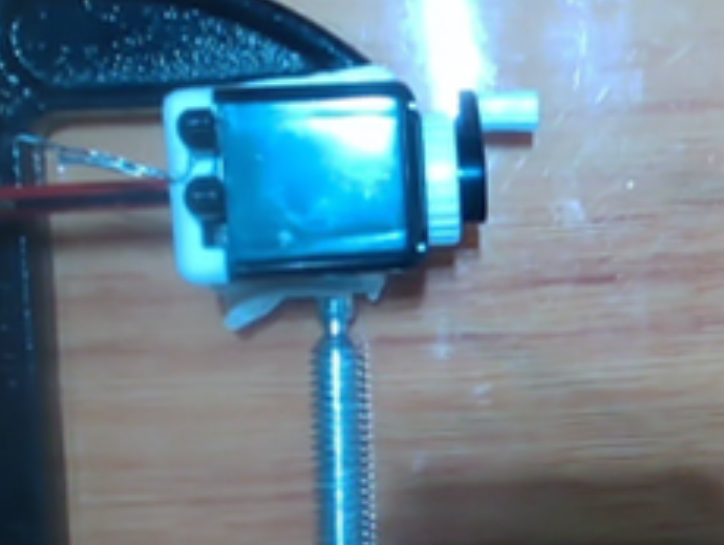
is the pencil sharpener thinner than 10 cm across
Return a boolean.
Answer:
True
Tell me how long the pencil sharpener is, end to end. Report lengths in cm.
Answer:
Approx. 7.7 cm.
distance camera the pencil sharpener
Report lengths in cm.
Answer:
Approx. 33.1 cm.
